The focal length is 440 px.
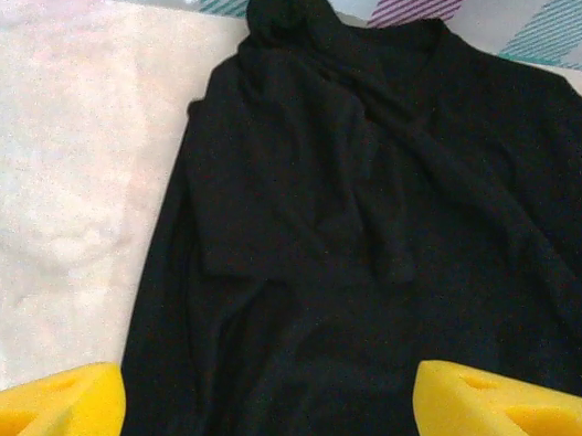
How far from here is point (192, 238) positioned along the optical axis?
1.056ft

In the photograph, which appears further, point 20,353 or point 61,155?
point 61,155

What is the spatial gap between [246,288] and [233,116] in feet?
0.45

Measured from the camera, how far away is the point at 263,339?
0.29 meters

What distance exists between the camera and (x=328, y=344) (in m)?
0.31

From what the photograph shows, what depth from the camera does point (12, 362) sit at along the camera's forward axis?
0.881ft

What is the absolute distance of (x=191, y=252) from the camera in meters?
0.32

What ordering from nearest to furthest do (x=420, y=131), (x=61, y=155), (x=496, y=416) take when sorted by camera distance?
(x=496, y=416)
(x=61, y=155)
(x=420, y=131)

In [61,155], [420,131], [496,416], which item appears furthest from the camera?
[420,131]

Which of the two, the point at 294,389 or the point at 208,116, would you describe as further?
the point at 208,116

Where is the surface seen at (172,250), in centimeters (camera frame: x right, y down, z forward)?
(-8.8, 2.4, 31.6)

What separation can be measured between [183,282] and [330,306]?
11.0 centimetres

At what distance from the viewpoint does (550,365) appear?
357mm

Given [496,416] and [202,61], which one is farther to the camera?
[202,61]

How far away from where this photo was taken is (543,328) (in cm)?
36.7

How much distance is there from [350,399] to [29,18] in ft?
1.34

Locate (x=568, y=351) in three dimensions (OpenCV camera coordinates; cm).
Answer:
(22.7, 11.0, 36.6)

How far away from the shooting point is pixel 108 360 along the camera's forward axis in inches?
11.23

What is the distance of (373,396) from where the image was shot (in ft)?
1.01

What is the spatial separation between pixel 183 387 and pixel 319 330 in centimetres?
10.2

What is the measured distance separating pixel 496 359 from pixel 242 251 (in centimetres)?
21.9

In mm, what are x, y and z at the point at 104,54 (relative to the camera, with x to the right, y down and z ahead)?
(-164, -143, 370)

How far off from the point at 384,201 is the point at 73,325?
0.25 metres
